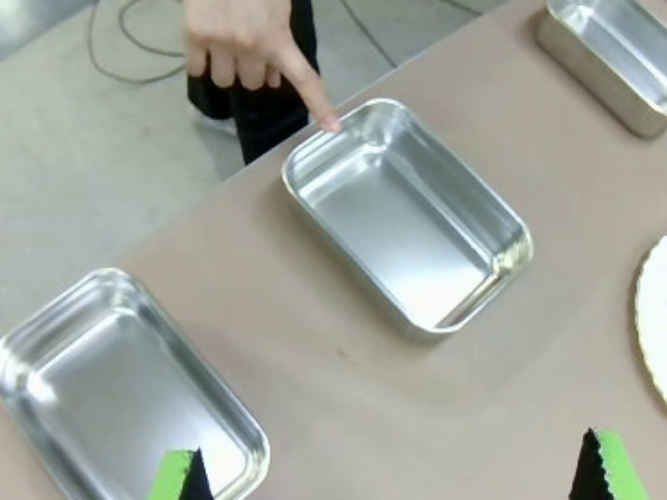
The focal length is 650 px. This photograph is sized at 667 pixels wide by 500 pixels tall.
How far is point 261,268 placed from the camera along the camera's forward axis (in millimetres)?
511

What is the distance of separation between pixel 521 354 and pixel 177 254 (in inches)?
11.38

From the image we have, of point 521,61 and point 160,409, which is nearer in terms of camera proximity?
point 160,409

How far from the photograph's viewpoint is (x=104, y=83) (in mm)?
1650

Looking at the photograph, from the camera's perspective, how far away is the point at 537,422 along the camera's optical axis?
1.604ft

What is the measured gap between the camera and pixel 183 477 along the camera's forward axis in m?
0.127

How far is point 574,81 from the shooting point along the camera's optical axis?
0.641 metres

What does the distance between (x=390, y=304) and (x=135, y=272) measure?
0.201 m

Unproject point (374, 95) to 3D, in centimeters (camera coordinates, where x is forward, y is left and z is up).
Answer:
(59.4, -3.8, 14.5)

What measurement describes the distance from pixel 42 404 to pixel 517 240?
0.390 m

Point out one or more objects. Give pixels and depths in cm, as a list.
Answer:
- tabletop [487,436]: 47.9 cm

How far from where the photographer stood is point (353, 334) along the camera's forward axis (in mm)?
499

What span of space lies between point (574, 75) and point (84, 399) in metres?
0.564

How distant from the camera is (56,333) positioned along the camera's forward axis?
444 millimetres

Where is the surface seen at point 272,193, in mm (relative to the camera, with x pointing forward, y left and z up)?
(538, 51, 47)

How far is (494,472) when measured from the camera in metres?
0.469

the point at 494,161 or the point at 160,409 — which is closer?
the point at 160,409

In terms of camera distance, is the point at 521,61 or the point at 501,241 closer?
the point at 501,241
